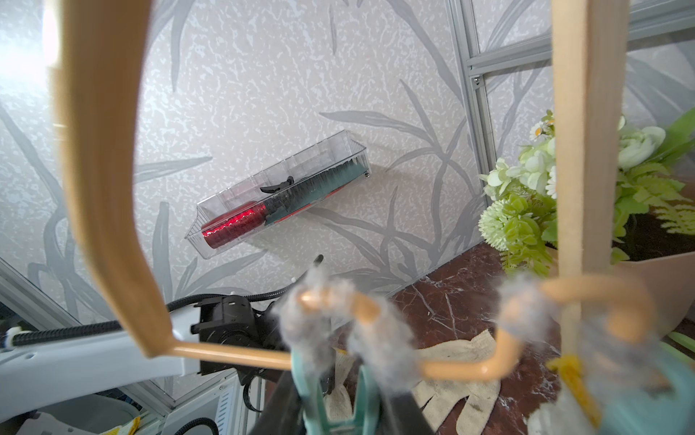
[INFO] the teal clip at 365,405 separation from fingertips: 2.4 centimetres.
